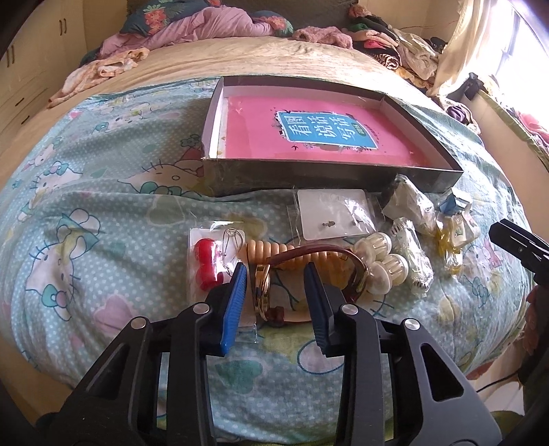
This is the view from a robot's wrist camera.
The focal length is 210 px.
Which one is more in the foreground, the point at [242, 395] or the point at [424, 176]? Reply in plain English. In the depth comparison of the point at [242, 395] and the point at [424, 176], the closer one is the point at [242, 395].
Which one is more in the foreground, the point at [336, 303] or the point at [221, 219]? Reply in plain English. In the depth comparison of the point at [336, 303] and the point at [221, 219], the closer one is the point at [336, 303].
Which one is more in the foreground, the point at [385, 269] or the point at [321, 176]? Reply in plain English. In the depth comparison of the point at [385, 269] and the point at [321, 176], the closer one is the point at [385, 269].
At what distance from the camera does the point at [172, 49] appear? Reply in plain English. From the look of it, the point at [172, 49] is 71.9 cm from the camera.
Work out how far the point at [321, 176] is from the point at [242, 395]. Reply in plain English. Going straight from the point at [321, 176] to the point at [242, 395] covers 16.4 cm.
